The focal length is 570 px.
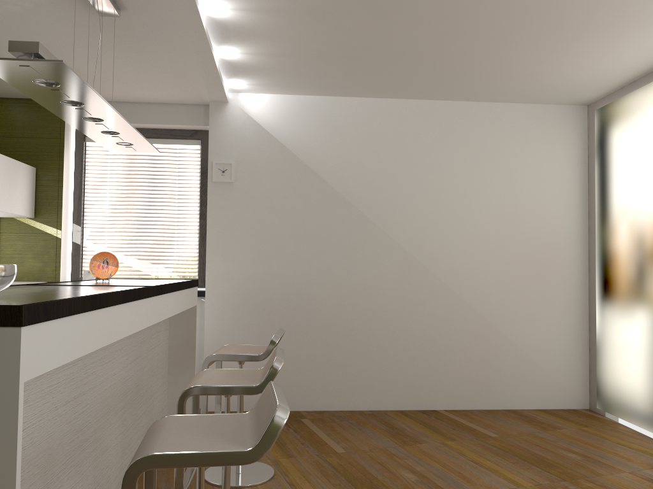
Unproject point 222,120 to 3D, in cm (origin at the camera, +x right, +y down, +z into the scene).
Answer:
(-90, -108, 491)

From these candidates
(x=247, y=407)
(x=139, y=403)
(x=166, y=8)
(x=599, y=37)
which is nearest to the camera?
(x=166, y=8)

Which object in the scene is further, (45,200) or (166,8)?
(45,200)

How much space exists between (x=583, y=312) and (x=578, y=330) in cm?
16

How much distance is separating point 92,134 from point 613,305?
4.15m

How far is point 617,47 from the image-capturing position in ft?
12.5

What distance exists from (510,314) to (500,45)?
237 cm

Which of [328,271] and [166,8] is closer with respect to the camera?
[166,8]

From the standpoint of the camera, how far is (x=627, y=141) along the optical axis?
454 centimetres

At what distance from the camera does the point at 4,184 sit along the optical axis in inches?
170

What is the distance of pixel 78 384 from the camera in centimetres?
238

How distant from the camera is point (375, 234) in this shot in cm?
498

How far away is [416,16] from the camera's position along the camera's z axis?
3.40 m

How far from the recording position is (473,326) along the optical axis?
5.02 m

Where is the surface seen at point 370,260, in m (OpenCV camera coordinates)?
(0.39, 0.14, 4.97)

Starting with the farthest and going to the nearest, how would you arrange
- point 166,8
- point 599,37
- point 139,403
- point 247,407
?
1. point 247,407
2. point 599,37
3. point 139,403
4. point 166,8

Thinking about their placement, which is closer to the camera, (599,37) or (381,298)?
(599,37)

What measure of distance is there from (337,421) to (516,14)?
3204 mm

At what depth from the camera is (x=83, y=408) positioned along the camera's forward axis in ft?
8.06

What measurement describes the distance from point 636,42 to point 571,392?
2.98 meters

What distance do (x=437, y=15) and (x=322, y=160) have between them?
6.06 ft

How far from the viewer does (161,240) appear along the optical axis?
16.8ft

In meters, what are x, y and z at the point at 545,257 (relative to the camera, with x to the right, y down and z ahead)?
(1.97, 0.12, 5.09)
